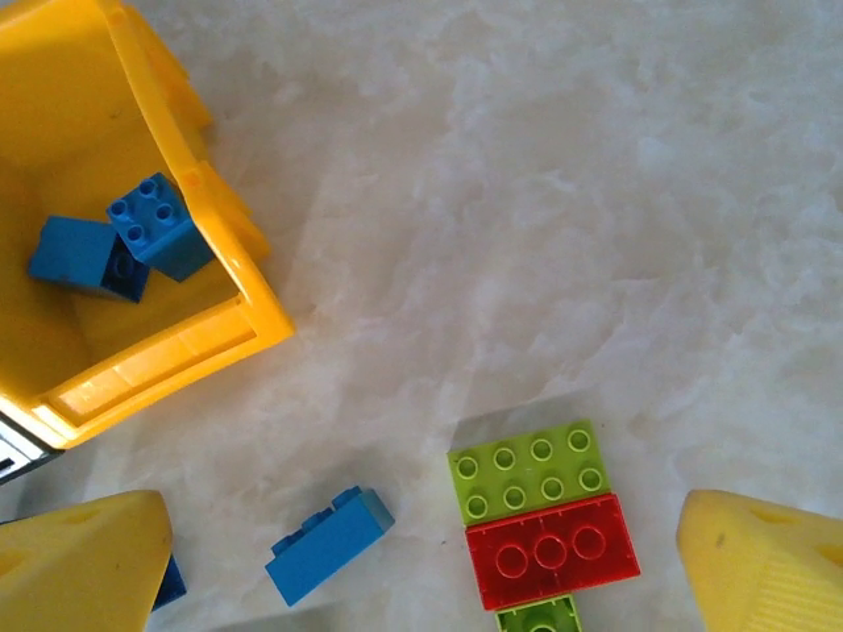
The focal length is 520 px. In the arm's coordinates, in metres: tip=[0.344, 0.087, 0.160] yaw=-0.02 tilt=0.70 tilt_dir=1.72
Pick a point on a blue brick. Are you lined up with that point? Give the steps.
Blue brick: pixel (332, 536)
Spot straight below the gripper: (464, 477)
Offset right in the image ≈ -0.054 m
Offset up in the image ≈ -0.023 m
Image right, in the arm's axes = (cos(yaw), sin(yaw)) = (cos(-0.02), sin(-0.02)) = (1.000, -0.020)
Image up, in the arm's axes = (-sin(yaw), cos(yaw)) = (0.020, 1.000)
Move = offset right × image right + offset up × image up = -0.054 × (1.000, -0.020) + (-0.023) × (0.020, 1.000) = (-0.054, -0.022) m
Target = tip + move = (0.344, 0.087) + (-0.054, -0.022) = (0.290, 0.065) m
Distance to move = √((-0.054)² + (-0.022)²) = 0.058 m
Lined up (within 0.02 m)? 0.058 ≥ 0.02, so no
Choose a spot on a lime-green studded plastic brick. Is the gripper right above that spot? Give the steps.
Lime-green studded plastic brick: pixel (545, 468)
Spot straight below the gripper: (464, 477)
Offset right in the image ≈ 0.034 m
Offset up in the image ≈ 0.004 m
Image right, in the arm's axes = (cos(yaw), sin(yaw)) = (cos(-0.02), sin(-0.02)) = (1.000, -0.020)
Image up, in the arm's axes = (-sin(yaw), cos(yaw)) = (0.020, 1.000)
Move = offset right × image right + offset up × image up = 0.034 × (1.000, -0.020) + 0.004 × (0.020, 1.000) = (0.034, 0.003) m
Target = tip + move = (0.344, 0.087) + (0.034, 0.003) = (0.378, 0.090) m
Distance to move = √(0.034² + 0.003²) = 0.034 m
Lined up (within 0.02 m)? 0.034 ≥ 0.02, so no
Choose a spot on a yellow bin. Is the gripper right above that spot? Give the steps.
Yellow bin: pixel (100, 108)
Spot straight below the gripper: (464, 477)
Offset right in the image ≈ -0.194 m
Offset up in the image ≈ 0.191 m
Image right, in the arm's axes = (cos(yaw), sin(yaw)) = (cos(-0.02), sin(-0.02)) = (1.000, -0.020)
Image up, in the arm's axes = (-sin(yaw), cos(yaw)) = (0.020, 1.000)
Move = offset right × image right + offset up × image up = -0.194 × (1.000, -0.020) + 0.191 × (0.020, 1.000) = (-0.190, 0.195) m
Target = tip + move = (0.344, 0.087) + (-0.190, 0.195) = (0.154, 0.282) m
Distance to move = √((-0.190)² + 0.195²) = 0.272 m
Lined up (within 0.02 m)? 0.272 ≥ 0.02, so no
